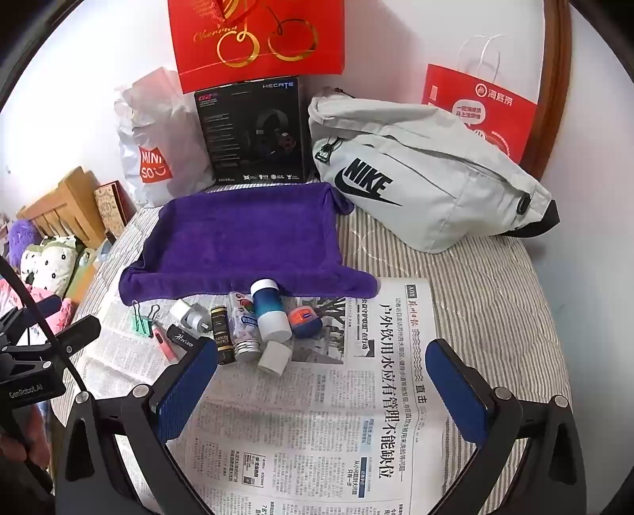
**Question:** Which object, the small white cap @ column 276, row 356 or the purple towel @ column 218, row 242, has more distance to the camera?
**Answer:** the purple towel

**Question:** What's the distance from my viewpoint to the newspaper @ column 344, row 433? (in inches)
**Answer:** 7.9 inches

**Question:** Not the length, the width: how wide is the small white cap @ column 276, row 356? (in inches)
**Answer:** 1.1 inches

